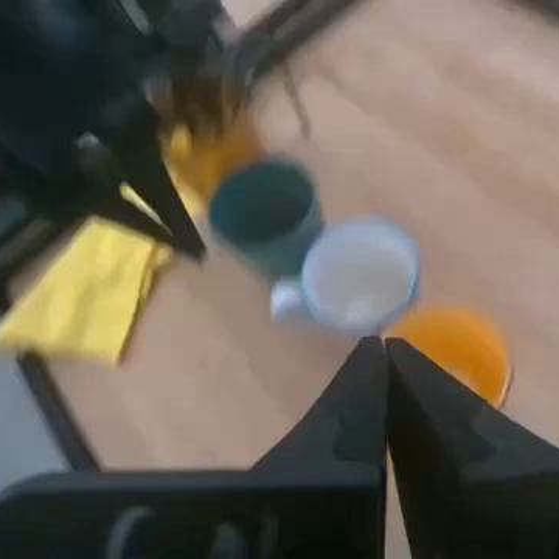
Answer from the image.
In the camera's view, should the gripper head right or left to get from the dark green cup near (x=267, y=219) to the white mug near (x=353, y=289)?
right
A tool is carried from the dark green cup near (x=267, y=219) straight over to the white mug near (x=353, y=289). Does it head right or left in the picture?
right
